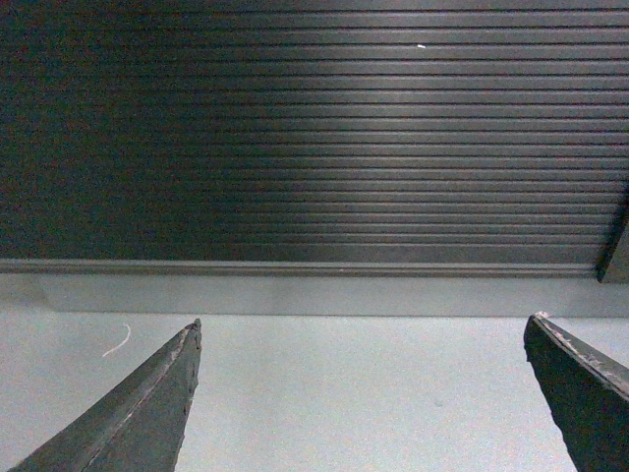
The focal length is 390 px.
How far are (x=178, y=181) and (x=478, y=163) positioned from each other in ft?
1.790

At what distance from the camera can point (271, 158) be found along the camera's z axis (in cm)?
70.2

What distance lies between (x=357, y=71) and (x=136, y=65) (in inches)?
13.93

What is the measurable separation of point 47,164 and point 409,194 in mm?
667

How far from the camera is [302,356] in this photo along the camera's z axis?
2.634 ft

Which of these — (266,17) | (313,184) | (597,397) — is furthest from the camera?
(313,184)

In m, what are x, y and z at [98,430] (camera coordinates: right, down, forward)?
(-0.038, 0.032, 0.067)

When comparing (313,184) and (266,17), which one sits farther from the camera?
(313,184)

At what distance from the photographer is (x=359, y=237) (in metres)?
0.783

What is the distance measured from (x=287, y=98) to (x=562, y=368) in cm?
63.7

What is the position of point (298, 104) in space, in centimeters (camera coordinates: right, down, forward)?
(-3.9, -23.3, 65.7)

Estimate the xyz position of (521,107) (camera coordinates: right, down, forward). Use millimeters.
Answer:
(334, -228, 655)

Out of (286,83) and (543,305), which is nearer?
(286,83)

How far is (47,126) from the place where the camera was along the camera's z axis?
0.680 meters

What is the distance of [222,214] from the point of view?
759 millimetres

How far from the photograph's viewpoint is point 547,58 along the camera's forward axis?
0.616 m

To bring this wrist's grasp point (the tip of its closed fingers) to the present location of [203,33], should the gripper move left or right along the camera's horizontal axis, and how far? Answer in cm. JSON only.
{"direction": "left", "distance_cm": 19.1}

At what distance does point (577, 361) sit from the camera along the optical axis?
7.9cm

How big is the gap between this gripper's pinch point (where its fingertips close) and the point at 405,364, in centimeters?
72.9

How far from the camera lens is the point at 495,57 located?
2.028 ft

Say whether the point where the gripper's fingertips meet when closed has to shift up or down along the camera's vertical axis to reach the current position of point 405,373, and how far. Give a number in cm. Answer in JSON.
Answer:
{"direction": "down", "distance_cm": 22.9}

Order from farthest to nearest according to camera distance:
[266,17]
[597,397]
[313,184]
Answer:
1. [313,184]
2. [266,17]
3. [597,397]

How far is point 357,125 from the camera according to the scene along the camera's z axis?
2.206 ft

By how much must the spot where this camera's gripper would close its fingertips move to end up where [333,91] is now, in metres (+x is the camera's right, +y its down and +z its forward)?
(0.011, -0.274, 0.547)

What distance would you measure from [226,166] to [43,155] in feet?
1.090

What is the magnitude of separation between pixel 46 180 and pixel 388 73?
0.649 metres

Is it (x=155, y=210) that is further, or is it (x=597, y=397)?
(x=155, y=210)
